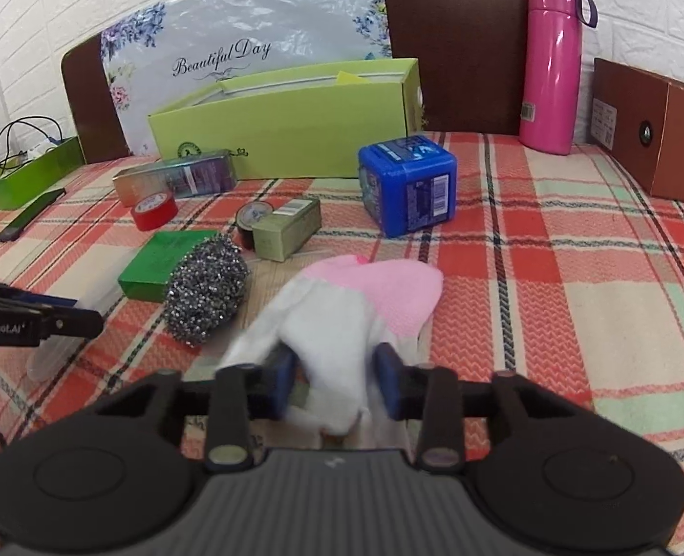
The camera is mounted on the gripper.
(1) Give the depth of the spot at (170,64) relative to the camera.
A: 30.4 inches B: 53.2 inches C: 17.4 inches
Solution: C
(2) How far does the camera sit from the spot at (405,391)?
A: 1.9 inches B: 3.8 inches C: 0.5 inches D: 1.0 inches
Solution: B
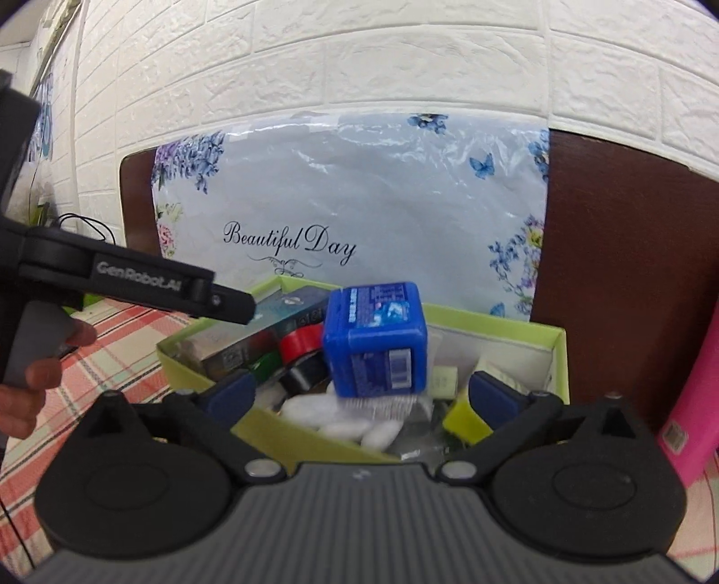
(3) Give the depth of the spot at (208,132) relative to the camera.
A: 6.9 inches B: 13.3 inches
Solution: B
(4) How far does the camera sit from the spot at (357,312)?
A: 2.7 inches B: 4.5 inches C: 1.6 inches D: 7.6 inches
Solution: D
